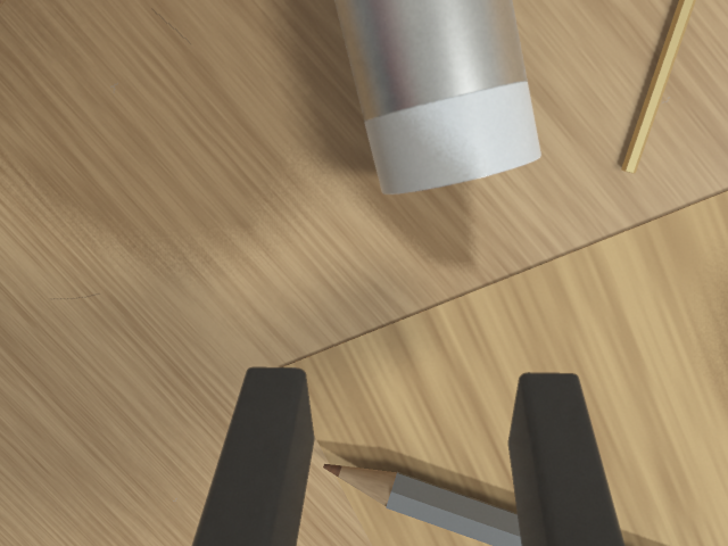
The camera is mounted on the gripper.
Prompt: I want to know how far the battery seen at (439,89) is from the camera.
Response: 10.6 centimeters from the camera.

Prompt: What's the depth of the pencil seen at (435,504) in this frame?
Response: The depth is 15.4 centimeters.

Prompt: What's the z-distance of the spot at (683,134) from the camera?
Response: 12.8 centimeters from the camera.

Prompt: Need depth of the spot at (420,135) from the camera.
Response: It's 10.9 centimeters away.

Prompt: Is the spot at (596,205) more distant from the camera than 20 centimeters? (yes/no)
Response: No.

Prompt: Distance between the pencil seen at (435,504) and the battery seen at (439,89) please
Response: 10.2 centimeters

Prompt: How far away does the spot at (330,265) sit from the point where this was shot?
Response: 15.4 centimeters or so.

